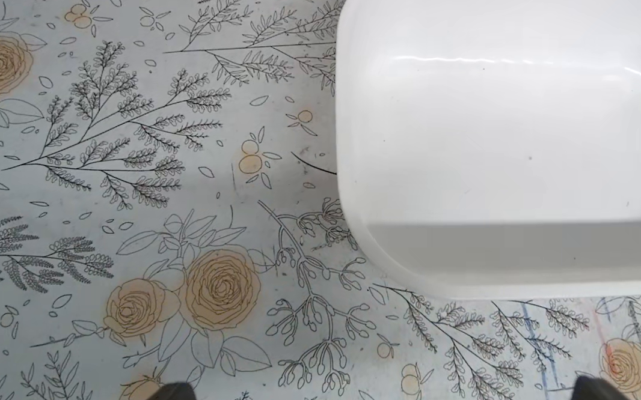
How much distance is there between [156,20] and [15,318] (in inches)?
6.61

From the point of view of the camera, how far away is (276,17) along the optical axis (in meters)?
0.261

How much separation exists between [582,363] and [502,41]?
7.24 inches

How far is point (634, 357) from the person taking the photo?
208 millimetres

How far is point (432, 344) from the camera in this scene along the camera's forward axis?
211 millimetres

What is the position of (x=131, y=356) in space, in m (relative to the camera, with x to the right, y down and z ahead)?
(-0.087, 0.068, 0.212)

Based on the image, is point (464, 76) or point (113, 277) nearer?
point (113, 277)

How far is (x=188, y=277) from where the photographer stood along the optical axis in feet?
0.727

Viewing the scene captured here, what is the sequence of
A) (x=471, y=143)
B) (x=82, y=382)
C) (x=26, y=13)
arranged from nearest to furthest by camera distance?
(x=82, y=382), (x=471, y=143), (x=26, y=13)

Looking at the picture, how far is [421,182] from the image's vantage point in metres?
0.230

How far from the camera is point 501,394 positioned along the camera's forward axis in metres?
0.205

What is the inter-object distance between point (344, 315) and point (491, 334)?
0.260 feet

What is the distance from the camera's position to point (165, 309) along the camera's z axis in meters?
0.217

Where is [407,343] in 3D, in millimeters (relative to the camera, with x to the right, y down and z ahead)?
(46, 69, 212)

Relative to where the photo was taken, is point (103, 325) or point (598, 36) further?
point (598, 36)

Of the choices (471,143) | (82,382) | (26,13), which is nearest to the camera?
(82,382)

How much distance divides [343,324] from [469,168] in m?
0.110

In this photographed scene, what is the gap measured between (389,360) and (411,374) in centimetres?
1.3

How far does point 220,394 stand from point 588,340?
7.60 inches

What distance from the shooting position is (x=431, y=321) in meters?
0.214

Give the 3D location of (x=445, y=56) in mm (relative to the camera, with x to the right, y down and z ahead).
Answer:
(82, -88, 249)

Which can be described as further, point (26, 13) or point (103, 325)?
point (26, 13)

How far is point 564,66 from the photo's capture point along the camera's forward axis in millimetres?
247
